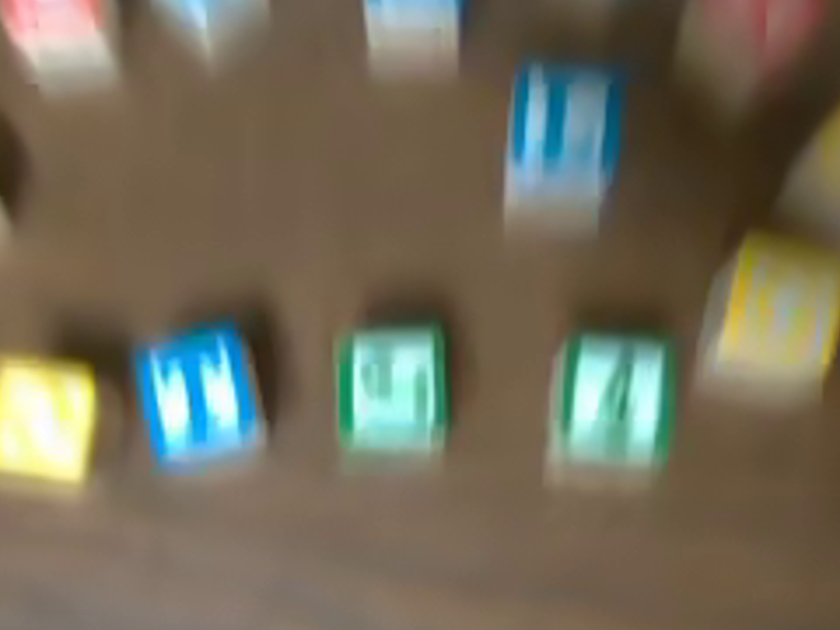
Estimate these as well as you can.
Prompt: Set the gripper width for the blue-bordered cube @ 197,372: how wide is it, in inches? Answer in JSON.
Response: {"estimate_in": 1.3}

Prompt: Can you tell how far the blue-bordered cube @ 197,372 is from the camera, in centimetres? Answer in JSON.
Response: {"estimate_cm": 32.8}

